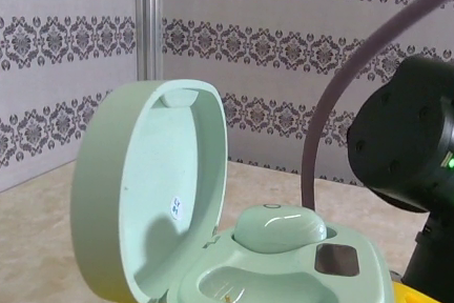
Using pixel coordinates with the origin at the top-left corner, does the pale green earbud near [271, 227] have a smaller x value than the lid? No
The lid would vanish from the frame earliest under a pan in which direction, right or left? Right
